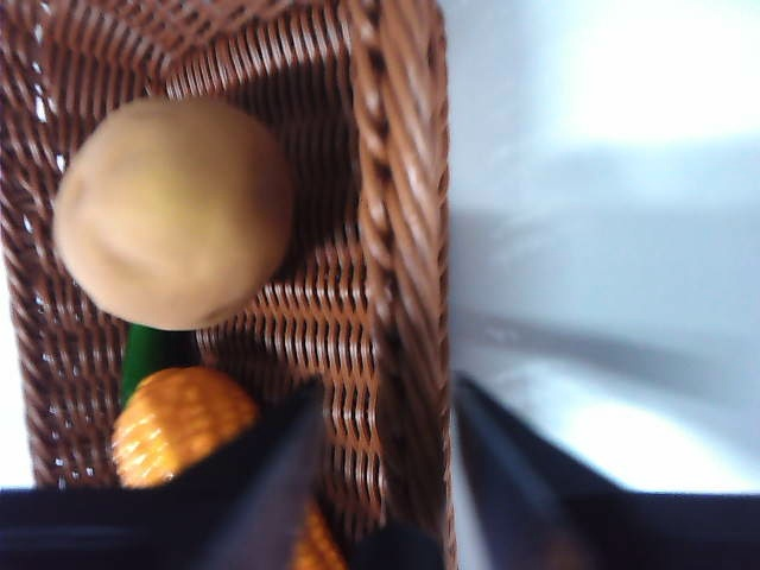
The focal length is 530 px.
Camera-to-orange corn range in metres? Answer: 0.175
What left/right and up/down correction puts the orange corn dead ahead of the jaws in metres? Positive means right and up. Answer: -0.067, -0.030
